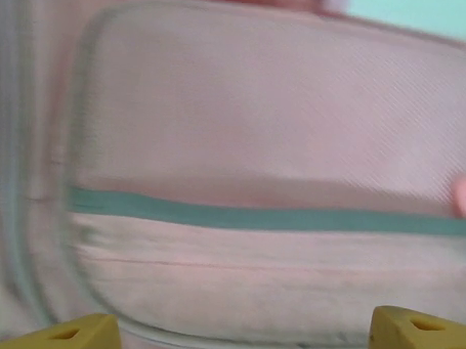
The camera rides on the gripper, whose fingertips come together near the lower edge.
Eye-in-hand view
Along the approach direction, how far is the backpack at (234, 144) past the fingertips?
About 10.2 centimetres.

